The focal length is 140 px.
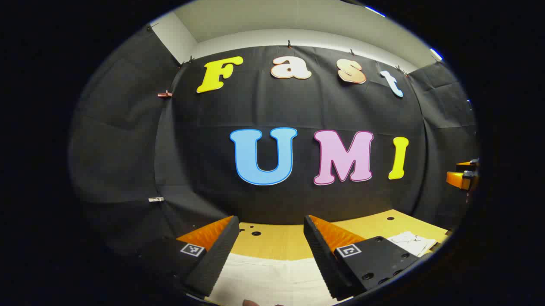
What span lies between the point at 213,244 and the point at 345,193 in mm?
678

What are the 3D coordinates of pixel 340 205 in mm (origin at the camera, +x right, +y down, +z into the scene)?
(345, 300, 596)

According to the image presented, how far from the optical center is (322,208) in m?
0.600

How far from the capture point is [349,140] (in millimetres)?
570

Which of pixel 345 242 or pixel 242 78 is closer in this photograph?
pixel 345 242

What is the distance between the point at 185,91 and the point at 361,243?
0.911 m

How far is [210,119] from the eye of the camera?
599 mm

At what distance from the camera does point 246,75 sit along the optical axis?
0.590 meters

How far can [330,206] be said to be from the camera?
0.598 meters

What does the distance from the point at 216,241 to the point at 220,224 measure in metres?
0.035

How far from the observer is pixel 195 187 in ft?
2.020

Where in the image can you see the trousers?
(272,277)

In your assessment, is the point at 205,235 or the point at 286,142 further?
the point at 286,142

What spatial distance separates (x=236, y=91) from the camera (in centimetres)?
59.2

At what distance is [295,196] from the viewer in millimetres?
605

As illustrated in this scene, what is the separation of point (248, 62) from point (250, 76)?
126 millimetres

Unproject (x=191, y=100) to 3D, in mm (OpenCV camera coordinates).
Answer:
(-430, -321, 598)
